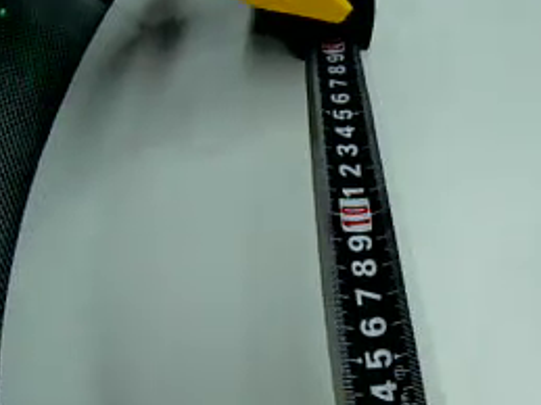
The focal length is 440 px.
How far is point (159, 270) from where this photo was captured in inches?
6.78

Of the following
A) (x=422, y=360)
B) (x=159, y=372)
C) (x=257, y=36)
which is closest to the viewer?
(x=422, y=360)

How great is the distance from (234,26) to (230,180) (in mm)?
111

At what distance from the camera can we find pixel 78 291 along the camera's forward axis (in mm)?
181

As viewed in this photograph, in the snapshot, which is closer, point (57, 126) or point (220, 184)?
point (220, 184)

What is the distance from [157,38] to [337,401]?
23.8 cm

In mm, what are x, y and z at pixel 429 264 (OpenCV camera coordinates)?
(53, 20, 140)

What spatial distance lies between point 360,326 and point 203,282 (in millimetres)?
68

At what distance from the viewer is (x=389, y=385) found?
0.348 ft

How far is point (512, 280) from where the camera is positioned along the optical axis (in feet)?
0.420

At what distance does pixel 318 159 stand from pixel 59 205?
0.453ft

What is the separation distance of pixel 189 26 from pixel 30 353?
199mm

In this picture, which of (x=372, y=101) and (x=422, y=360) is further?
(x=372, y=101)

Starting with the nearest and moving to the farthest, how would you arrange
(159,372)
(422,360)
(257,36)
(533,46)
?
(422,360)
(159,372)
(533,46)
(257,36)

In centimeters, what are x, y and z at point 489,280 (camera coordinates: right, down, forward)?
(7.1, 2.5, 13.1)

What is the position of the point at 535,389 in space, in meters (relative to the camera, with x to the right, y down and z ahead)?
(0.079, 0.057, 0.108)

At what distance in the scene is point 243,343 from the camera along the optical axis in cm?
14.6

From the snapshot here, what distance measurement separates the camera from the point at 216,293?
0.522 feet

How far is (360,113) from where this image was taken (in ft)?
0.556

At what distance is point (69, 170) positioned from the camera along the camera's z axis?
225 mm

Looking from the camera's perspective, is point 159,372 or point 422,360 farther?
point 159,372

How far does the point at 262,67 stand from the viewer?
0.217 metres

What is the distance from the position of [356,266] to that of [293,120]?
0.085m
